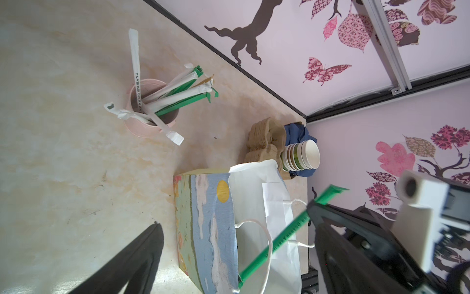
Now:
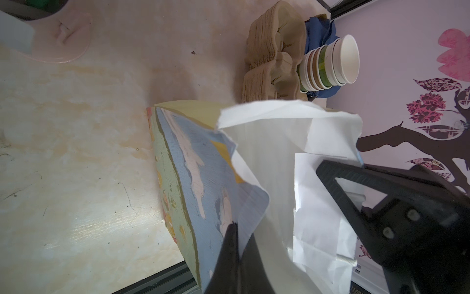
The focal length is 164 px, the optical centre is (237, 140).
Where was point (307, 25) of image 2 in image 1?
[288, 127]
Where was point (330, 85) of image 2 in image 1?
[302, 168]
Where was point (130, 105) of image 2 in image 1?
[173, 165]
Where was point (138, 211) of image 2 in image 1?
hidden
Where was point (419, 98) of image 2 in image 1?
[372, 185]
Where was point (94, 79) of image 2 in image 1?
[159, 147]
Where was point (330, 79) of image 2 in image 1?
[301, 164]
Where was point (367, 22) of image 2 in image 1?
[331, 128]
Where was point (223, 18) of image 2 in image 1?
[235, 120]
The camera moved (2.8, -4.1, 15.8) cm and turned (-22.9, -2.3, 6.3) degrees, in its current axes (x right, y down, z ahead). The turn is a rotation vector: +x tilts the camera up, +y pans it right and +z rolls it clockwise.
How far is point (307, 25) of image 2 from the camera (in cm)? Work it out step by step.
Match in image 1: (288, 127)
Lens distortion: small, but non-square pixels can throw off triangulation
Estimated depth ≈ 48.4 cm
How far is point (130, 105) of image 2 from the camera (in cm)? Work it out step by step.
Match in image 1: (173, 165)
Lens distortion: small
Without the rotation = (173, 165) rotated by (22.9, 2.3, -6.3) degrees = (179, 105)
Parallax in x = 179 − 130 = 49 px
Pixels from centre = 179 − 237 = -58 px
Depth = (focal length × move right − pixels from centre × move ahead) ÷ parallax = (164 × 2.8 − (-58) × 15.8) ÷ 49 = (459.2 − (-916.4)) ÷ 49 = 1375.6 ÷ 49 = 28.1 cm
